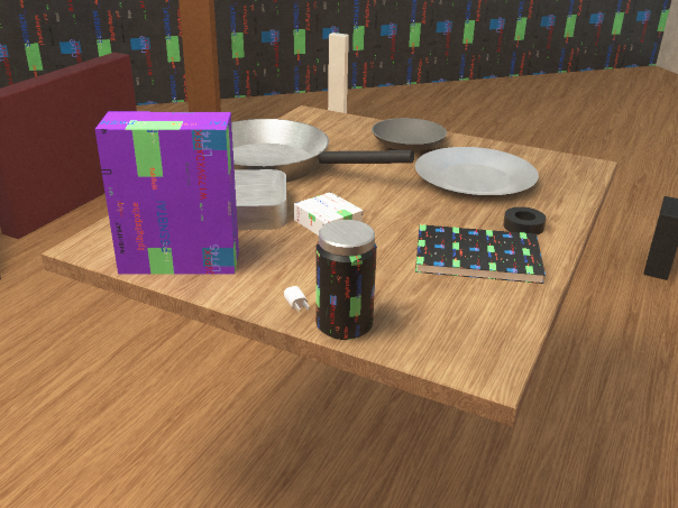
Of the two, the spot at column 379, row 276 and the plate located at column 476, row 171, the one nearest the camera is the spot at column 379, row 276.
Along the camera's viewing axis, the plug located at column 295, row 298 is 35 inches out.
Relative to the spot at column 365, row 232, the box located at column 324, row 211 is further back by 11 inches.
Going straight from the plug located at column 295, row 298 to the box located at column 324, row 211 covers 9 inches.
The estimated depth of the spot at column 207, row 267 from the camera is 38 inches.
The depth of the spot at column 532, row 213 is 44 inches.
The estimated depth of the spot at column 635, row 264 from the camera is 95 inches.
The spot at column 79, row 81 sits 100 inches from the camera.
